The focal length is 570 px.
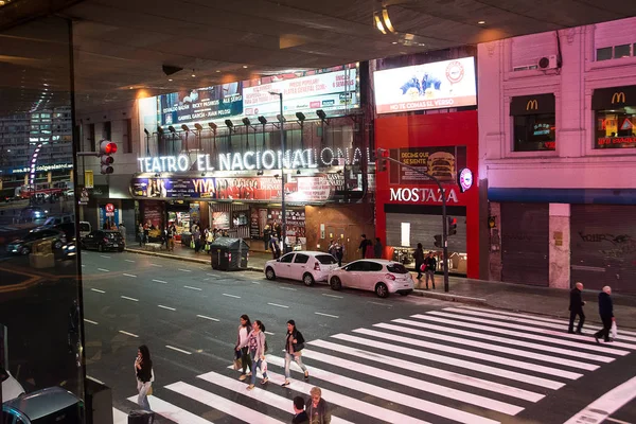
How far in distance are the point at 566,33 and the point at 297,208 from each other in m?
18.7

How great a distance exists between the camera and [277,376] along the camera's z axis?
14016 mm

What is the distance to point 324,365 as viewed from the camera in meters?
14.7

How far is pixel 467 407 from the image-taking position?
1155 centimetres

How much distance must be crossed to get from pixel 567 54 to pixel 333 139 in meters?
14.2

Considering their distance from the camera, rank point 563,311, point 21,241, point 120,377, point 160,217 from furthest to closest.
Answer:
point 160,217 > point 21,241 > point 563,311 > point 120,377

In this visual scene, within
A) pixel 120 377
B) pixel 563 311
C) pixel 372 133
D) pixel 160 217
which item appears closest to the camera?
pixel 120 377

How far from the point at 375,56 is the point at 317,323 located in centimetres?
899

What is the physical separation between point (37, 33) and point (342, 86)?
2558 cm

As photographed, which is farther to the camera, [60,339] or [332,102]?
[332,102]

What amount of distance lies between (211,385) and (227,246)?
19043 millimetres

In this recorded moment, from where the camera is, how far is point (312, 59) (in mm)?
15234

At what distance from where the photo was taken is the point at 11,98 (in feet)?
48.5

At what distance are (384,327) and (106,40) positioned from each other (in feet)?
39.4

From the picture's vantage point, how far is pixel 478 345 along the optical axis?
16.2 m

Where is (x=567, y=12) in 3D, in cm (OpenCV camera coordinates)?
(407, -326, 927)

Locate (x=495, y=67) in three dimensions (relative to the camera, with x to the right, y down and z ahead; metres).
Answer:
(8.27, -6.74, 26.48)

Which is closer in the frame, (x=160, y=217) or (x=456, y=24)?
(x=456, y=24)

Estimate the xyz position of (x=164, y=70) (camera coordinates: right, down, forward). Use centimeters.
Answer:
(-414, -383, 1538)

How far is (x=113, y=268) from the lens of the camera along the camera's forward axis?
111 feet

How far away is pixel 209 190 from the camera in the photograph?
1603 inches

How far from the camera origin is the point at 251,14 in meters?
10.1

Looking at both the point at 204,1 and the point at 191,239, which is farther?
the point at 191,239
